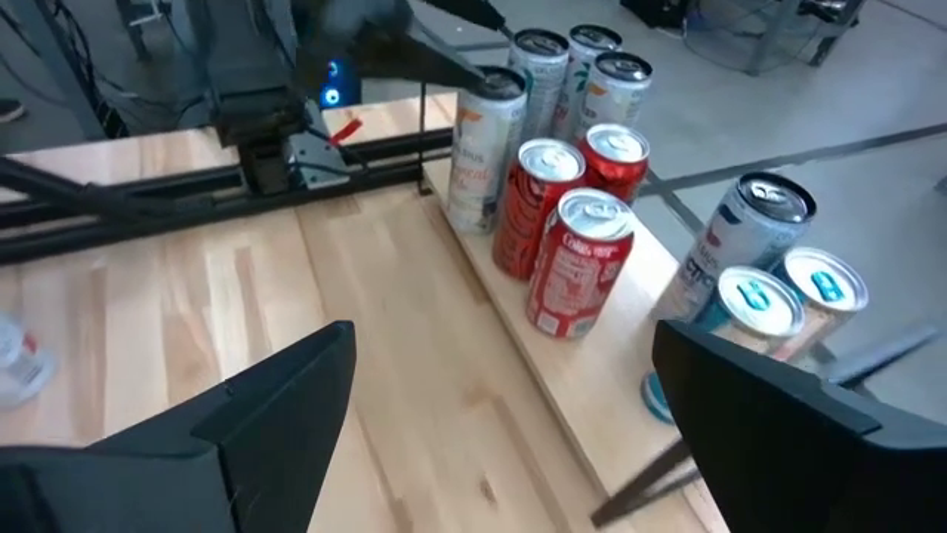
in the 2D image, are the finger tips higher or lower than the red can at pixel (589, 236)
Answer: lower
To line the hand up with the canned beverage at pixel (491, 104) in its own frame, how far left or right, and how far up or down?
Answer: right 0.3 inches, up 1.5 inches
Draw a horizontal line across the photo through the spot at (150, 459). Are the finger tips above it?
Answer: yes
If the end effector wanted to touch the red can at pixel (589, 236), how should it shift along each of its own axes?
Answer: right 2.8 inches, down 1.8 inches, forward 8.8 inches
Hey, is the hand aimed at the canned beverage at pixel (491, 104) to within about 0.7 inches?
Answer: no
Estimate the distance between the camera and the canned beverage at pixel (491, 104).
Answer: 15.1 inches
